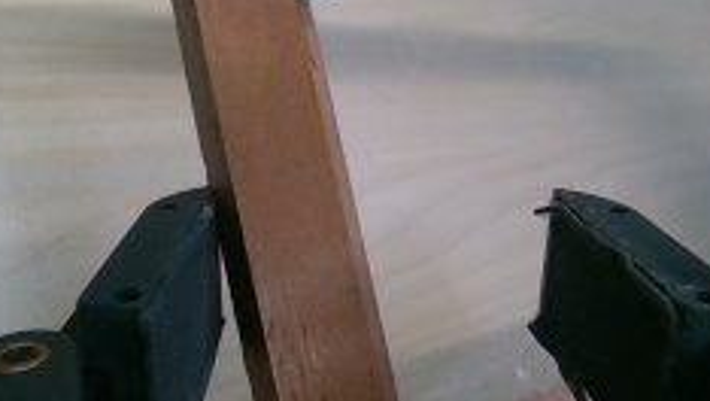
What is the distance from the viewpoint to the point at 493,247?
0.209 m

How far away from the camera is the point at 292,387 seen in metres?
0.085

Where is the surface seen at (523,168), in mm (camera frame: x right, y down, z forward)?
(59, -11, 236)

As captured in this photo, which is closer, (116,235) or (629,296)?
(629,296)

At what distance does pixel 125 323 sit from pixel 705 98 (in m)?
0.348

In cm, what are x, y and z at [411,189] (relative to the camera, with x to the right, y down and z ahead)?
(1.7, -0.3, 20.3)

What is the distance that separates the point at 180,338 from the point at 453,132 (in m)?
0.163

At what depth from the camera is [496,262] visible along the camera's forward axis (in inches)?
8.11

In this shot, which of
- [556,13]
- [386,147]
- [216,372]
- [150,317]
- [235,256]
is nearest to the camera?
[150,317]

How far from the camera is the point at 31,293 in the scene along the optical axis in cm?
13.3

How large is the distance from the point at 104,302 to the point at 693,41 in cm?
38.2

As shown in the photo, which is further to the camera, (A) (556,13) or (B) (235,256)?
(A) (556,13)

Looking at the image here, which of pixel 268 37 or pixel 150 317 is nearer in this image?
pixel 150 317

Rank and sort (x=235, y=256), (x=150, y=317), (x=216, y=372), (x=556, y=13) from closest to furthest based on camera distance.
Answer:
(x=150, y=317)
(x=235, y=256)
(x=216, y=372)
(x=556, y=13)

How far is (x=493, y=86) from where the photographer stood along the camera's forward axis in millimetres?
251

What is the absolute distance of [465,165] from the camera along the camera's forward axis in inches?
8.72

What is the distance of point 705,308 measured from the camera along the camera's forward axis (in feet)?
0.235

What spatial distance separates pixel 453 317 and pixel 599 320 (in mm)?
100

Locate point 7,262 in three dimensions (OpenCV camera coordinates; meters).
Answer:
(-0.072, 0.013, 0.133)

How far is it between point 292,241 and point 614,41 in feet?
0.916

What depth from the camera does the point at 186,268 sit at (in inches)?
3.17

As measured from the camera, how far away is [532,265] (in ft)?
0.702

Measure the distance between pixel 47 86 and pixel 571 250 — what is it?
0.127 meters
